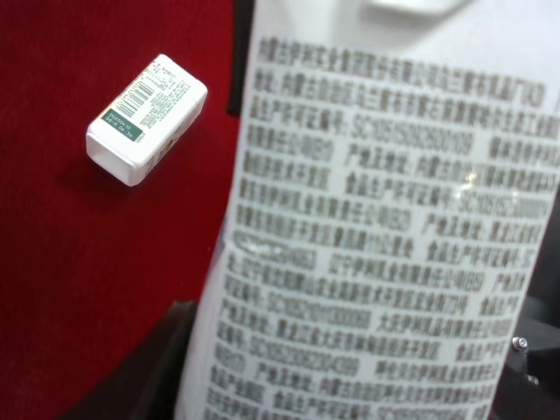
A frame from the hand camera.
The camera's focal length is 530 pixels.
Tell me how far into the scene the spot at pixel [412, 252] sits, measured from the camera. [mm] 68 mm
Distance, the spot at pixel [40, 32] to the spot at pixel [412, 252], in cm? 40.1 cm
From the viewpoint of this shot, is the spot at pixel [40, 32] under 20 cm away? nope
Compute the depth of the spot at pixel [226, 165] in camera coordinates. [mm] 408 mm
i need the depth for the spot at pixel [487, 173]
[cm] 6.8 cm
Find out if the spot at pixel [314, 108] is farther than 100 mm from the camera nope
